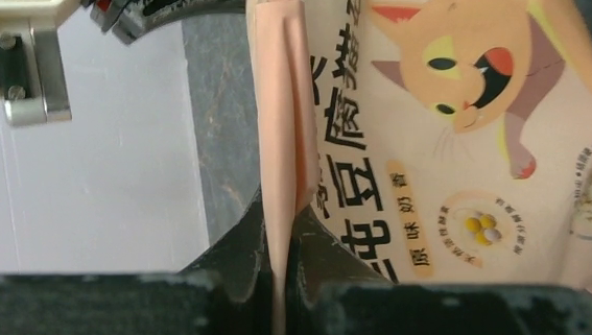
(1) i need the depth for the point at x=297, y=55
[cm]
Solution: Roughly 9.6 centimeters from the viewpoint.
(2) Estimate depth: the point at x=417, y=301. [cm]
Solution: It's roughly 3.4 centimeters from the lens.
(3) Please determine whether the point at x=590, y=17 is closer to the camera than the point at x=102, y=96.
Solution: yes
(4) Need depth of the point at x=225, y=74 from the camera. [cm]
Solution: Somewhere near 56.3 centimeters.
